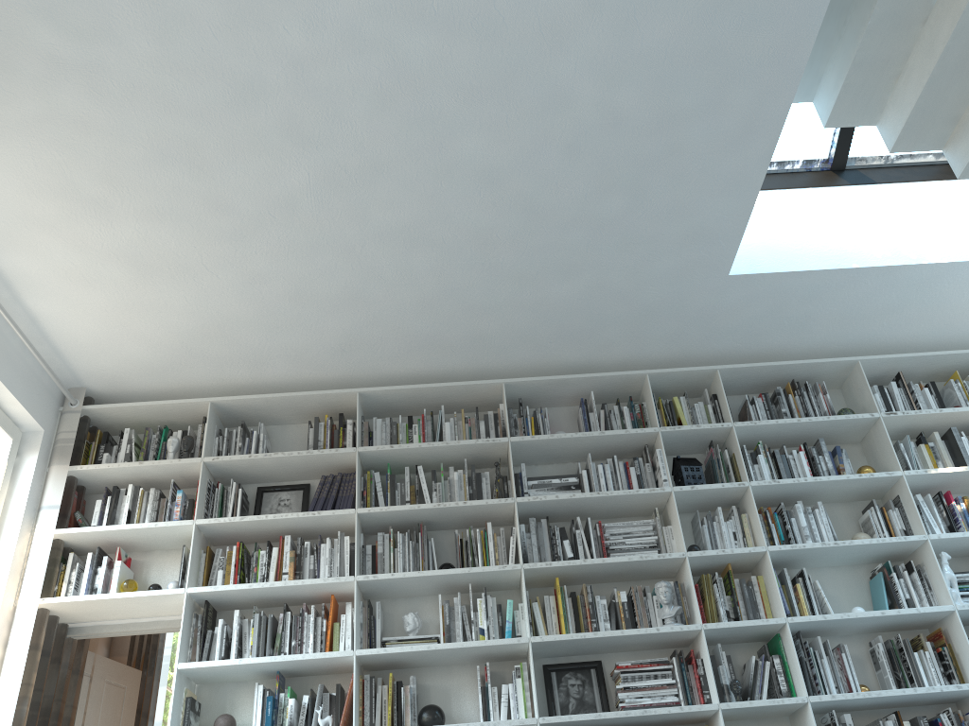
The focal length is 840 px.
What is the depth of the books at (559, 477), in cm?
472.8
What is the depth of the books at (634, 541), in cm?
451.7
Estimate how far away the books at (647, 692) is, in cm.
409.2
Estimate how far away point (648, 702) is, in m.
4.076
